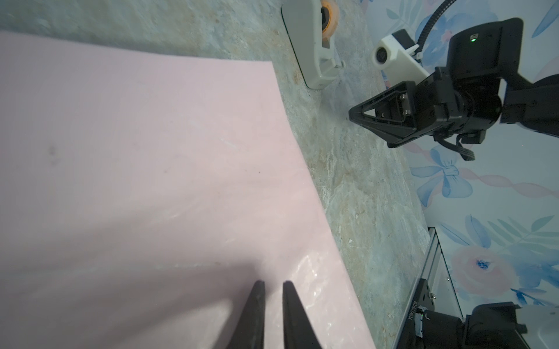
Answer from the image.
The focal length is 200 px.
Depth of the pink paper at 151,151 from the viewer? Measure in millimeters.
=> 80 mm
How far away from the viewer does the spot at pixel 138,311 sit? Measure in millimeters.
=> 70 mm
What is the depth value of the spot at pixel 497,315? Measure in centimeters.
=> 29.7 cm
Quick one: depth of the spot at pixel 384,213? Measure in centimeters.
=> 38.9 cm
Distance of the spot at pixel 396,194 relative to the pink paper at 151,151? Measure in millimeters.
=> 492 mm
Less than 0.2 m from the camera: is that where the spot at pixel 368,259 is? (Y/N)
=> N
